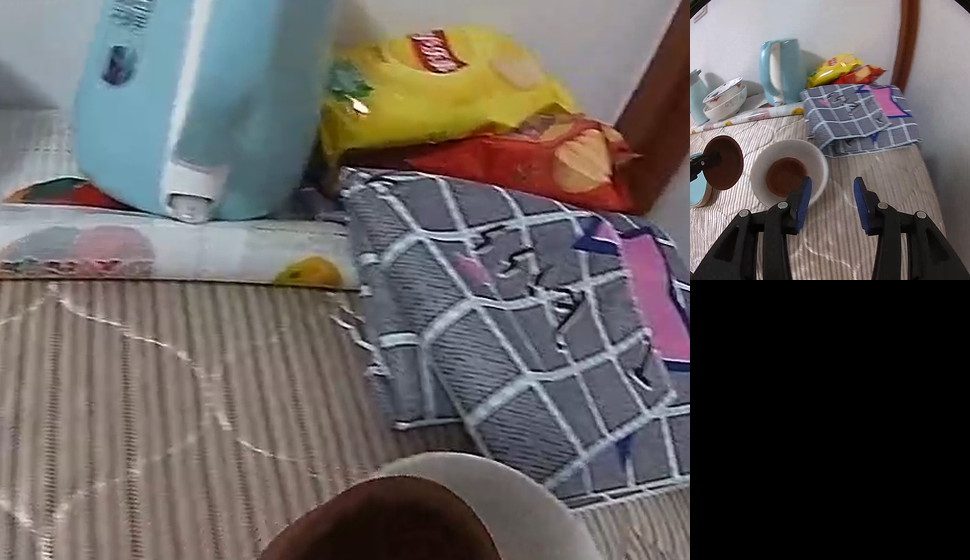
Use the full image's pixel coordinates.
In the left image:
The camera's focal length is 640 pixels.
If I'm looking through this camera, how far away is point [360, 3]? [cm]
46.3 cm
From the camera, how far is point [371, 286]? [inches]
12.7 in
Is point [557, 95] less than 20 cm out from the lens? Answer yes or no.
no
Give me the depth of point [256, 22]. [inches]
9.5 in
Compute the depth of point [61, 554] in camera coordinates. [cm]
20.2 cm
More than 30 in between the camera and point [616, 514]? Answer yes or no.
no
